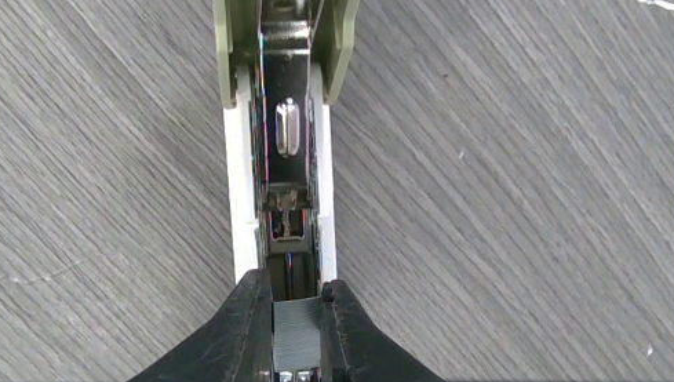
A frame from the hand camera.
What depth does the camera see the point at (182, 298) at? 17.7 centimetres
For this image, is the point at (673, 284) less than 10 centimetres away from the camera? no
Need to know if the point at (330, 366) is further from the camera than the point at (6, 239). no
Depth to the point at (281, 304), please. 15.3 centimetres
